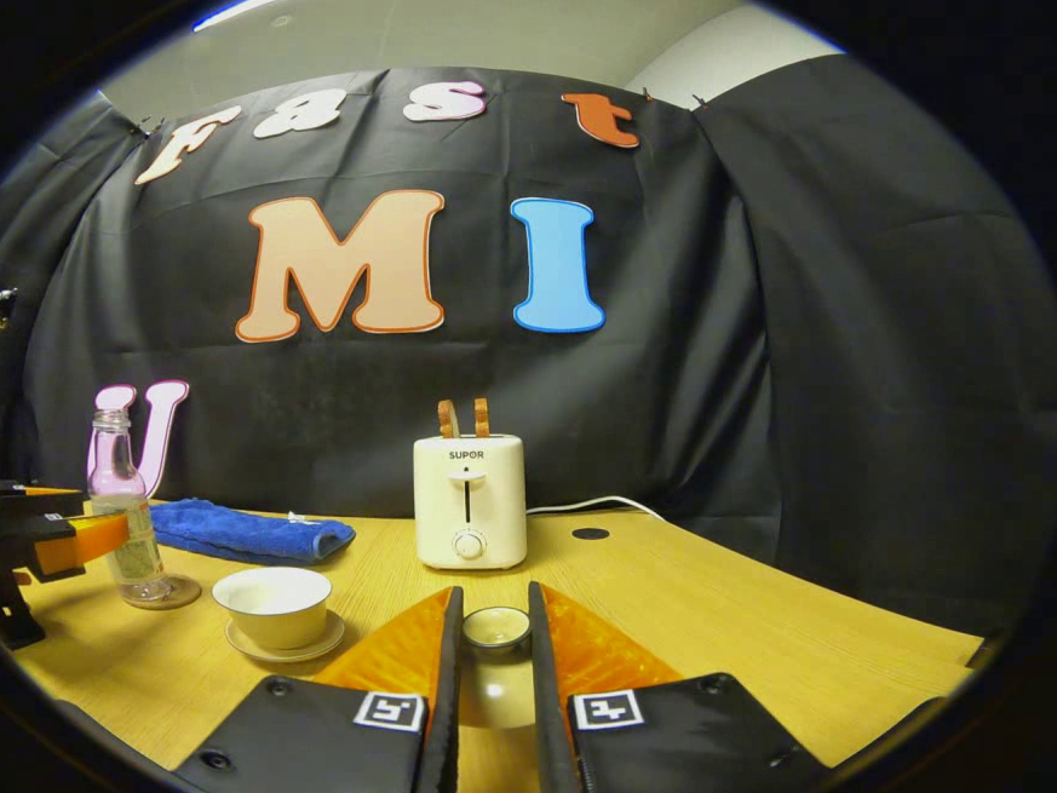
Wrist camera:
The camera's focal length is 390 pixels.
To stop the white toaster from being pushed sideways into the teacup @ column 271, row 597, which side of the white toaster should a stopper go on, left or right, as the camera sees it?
left

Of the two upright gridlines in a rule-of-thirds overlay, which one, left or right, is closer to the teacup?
left

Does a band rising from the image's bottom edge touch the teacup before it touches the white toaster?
yes

